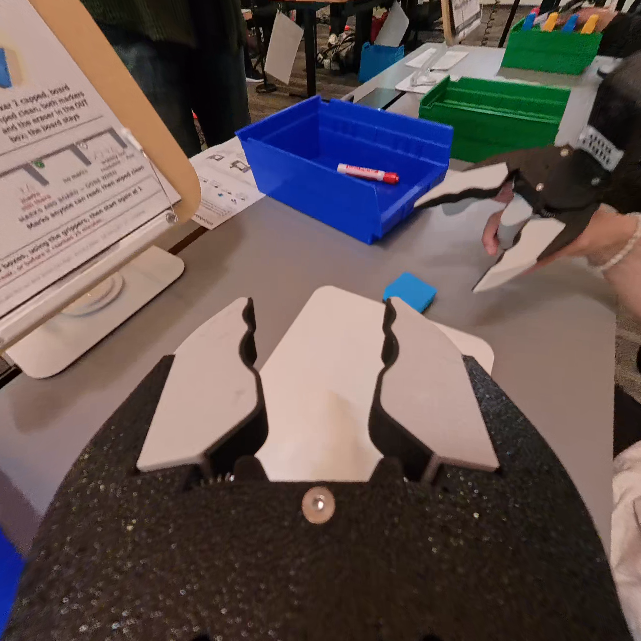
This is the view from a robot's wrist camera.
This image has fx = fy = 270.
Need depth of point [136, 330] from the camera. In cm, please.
35.0 centimetres.
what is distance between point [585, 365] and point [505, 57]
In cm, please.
134.0 centimetres.
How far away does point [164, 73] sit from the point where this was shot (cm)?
65.5 centimetres.
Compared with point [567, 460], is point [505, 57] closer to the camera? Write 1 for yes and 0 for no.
0
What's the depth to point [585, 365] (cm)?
29.7 centimetres.
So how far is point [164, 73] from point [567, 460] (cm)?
103.3 centimetres.
